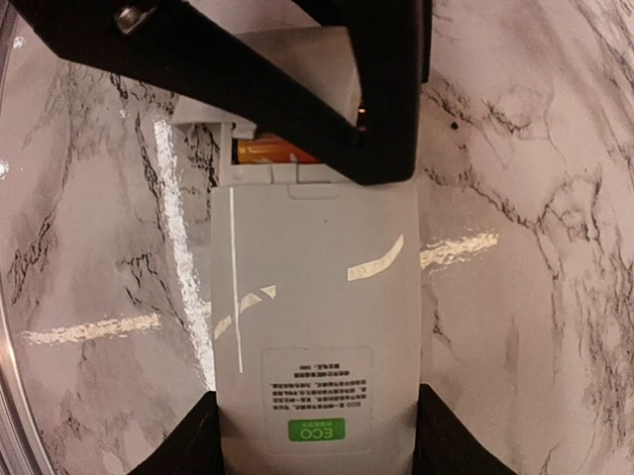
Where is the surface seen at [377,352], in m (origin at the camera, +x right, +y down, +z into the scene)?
(0.017, 0.030, 0.082)

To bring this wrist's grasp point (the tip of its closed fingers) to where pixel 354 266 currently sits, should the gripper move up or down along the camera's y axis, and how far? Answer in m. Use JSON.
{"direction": "up", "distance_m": 0.043}

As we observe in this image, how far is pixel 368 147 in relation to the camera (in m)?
0.071

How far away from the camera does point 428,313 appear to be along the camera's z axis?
99 millimetres

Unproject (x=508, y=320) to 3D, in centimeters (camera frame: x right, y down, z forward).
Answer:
(6.7, 2.8, 9.9)

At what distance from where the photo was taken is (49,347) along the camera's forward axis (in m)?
0.099

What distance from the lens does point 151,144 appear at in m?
0.106

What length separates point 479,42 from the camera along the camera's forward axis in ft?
0.358

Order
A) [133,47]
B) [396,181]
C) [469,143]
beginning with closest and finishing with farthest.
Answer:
[133,47] < [396,181] < [469,143]

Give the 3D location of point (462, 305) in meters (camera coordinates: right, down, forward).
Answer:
(0.048, 0.022, 0.099)

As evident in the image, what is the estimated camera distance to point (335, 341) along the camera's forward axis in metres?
0.082

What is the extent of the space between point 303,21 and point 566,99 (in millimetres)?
112

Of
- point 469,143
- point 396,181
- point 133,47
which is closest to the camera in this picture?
point 133,47

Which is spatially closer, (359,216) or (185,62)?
(185,62)

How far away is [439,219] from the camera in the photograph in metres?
0.102

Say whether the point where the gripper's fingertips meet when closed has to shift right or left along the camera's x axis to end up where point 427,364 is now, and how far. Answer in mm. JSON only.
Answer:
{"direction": "right", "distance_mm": 35}

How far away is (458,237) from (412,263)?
0.028 meters

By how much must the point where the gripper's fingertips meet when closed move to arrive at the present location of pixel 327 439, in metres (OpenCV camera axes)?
(0.002, 0.003, -0.015)

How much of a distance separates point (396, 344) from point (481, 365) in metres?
0.041

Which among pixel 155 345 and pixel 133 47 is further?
pixel 155 345

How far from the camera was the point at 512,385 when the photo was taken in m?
0.096

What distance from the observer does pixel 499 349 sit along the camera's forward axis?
0.320ft

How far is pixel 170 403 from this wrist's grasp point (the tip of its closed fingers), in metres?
0.048

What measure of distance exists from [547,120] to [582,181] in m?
0.028

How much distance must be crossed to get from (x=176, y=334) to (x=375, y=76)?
0.092 metres

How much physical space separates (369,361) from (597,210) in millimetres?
110

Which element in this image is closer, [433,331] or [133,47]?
[133,47]
